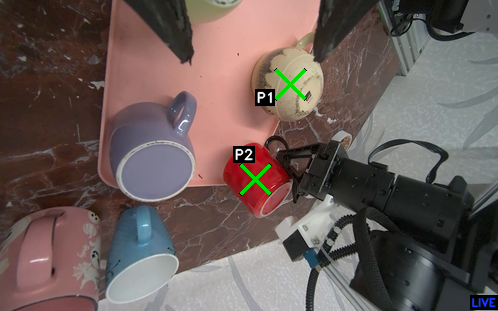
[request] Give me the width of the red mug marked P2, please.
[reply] around 0.108 metres
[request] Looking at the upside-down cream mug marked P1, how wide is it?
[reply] around 0.101 metres
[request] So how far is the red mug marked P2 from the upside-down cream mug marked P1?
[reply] around 0.132 metres
